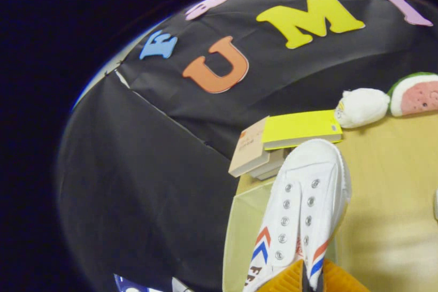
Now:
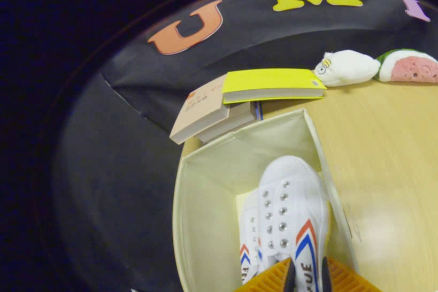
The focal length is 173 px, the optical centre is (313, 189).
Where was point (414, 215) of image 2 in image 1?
[385, 245]
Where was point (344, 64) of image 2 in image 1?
[353, 108]
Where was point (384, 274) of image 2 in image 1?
hidden
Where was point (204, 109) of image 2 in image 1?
[250, 154]
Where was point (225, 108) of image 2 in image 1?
[266, 153]
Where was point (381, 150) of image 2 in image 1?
[376, 189]
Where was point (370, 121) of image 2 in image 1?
[376, 162]
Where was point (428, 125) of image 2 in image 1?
[430, 161]
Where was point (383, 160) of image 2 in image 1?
[375, 198]
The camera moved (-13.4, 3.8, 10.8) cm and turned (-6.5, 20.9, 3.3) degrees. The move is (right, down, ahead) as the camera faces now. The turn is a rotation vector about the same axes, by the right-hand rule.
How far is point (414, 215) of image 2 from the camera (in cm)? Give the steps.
Same point in image 1: (385, 245)
Lens distortion: too large to triangulate
Depth ≈ 24.0 cm
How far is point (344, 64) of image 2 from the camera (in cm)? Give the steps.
Same point in image 1: (353, 108)
Lens distortion: too large to triangulate
Depth ≈ 31.3 cm
